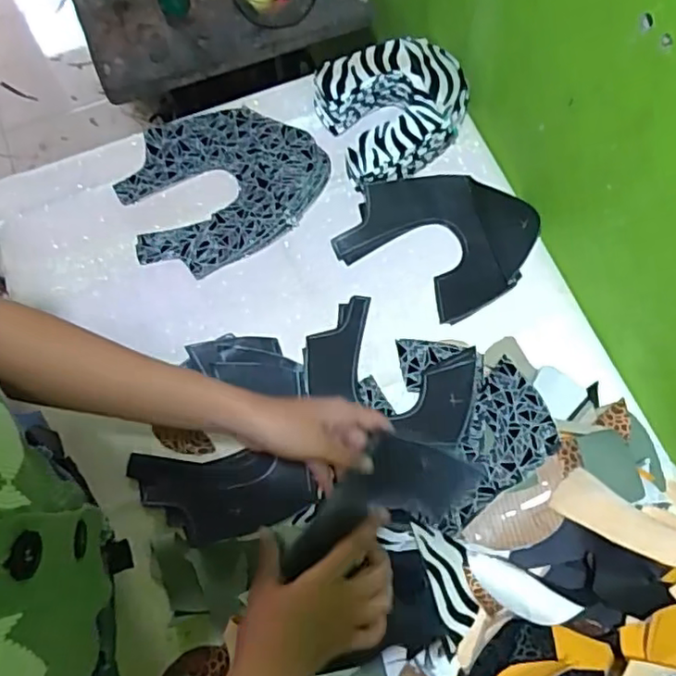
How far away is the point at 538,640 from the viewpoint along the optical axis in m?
0.563

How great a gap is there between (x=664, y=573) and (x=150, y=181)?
0.671m

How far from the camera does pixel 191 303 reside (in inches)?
27.37

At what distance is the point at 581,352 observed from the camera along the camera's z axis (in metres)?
0.669

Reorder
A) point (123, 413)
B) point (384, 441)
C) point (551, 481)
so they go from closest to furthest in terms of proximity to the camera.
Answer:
point (123, 413), point (384, 441), point (551, 481)

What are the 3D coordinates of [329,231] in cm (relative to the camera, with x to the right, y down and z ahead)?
(-1.0, -12.6, 71.9)

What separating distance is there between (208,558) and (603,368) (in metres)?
0.461

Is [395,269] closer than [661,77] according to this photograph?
No

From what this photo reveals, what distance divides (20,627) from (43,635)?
0.023 m

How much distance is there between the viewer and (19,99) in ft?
5.340

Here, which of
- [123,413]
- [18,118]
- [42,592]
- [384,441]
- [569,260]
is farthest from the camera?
[18,118]

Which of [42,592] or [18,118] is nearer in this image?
[42,592]

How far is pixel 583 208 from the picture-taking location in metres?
0.629

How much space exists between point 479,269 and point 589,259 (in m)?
0.118

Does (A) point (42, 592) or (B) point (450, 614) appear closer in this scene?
(A) point (42, 592)

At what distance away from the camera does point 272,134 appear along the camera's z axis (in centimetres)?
72.0

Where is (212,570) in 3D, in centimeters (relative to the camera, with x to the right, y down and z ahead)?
(-12.4, 23.0, 59.8)

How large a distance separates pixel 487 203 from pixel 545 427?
11.21 inches

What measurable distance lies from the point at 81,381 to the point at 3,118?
149.2 centimetres

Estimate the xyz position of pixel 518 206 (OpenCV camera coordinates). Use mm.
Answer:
(214, -157, 720)

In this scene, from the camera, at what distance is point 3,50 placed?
1.724m

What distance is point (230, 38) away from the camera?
81.2 centimetres

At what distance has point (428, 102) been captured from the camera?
0.713 meters
